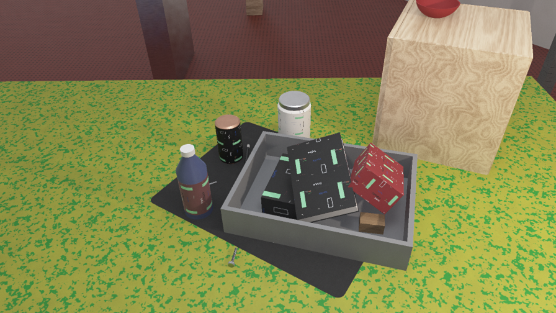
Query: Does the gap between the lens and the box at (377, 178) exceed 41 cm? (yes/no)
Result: Yes.
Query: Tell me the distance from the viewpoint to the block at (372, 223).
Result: 92.0 cm.
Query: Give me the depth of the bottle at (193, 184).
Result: 91.6 cm.
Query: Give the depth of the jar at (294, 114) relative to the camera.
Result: 108.9 cm.
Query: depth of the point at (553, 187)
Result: 104.4 cm.
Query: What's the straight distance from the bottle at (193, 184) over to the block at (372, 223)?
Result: 39.8 cm.
